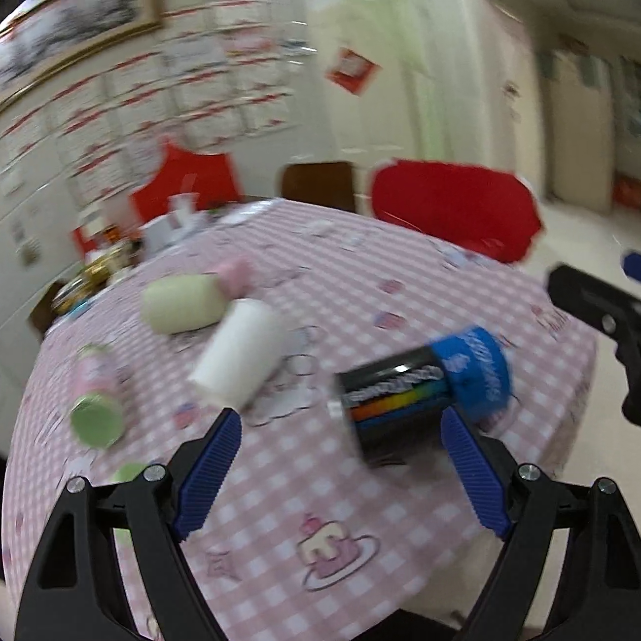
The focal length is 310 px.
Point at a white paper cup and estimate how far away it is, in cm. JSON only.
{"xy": [245, 350], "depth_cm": 24.8}
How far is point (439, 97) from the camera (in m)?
1.599
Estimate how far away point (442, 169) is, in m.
0.592
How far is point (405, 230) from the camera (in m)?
0.497
